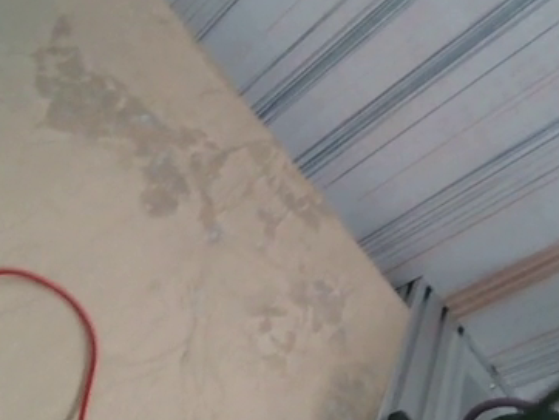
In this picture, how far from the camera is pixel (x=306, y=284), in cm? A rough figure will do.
50 centimetres
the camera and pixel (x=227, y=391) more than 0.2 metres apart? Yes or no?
yes
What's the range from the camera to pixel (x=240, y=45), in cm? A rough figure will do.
65 centimetres
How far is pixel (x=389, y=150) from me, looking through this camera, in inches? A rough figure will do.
25 inches
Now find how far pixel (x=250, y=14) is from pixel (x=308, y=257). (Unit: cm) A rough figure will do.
27 centimetres
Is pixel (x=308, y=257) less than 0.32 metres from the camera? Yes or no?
no
